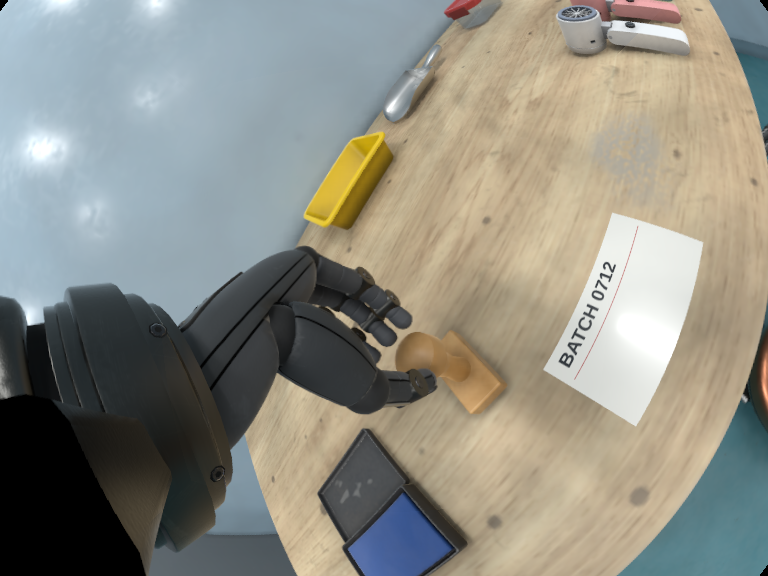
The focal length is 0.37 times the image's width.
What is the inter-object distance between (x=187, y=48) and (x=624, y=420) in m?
0.737

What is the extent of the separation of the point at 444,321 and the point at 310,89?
51.3cm

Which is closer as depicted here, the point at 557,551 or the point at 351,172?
the point at 557,551

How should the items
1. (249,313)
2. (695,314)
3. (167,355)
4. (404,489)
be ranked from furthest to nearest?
(404,489)
(695,314)
(249,313)
(167,355)

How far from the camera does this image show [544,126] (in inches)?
8.98

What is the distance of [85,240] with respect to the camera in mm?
314

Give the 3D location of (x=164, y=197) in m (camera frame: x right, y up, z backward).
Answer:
(-0.395, 0.163, -0.389)

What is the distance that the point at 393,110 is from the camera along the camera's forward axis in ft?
1.543

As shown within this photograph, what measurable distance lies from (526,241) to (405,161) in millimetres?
245

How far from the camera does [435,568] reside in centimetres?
13.1

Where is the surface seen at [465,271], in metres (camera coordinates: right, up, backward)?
(0.071, 0.014, -0.243)

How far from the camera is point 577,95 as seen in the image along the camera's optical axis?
0.673 feet

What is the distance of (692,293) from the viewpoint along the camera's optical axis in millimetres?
101

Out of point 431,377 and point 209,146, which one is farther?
point 209,146

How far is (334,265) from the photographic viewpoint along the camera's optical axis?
0.130 meters

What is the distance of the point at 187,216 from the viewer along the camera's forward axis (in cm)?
42.6

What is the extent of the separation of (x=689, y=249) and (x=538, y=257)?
4.72 inches

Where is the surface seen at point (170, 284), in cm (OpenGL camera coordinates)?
(-41.3, 0.7, -44.5)

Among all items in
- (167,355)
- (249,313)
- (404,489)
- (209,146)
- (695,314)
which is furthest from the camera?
(209,146)

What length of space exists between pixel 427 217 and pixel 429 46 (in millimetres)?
587

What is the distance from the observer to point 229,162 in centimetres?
43.5

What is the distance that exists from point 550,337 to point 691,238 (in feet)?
0.421

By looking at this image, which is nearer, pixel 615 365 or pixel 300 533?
pixel 615 365
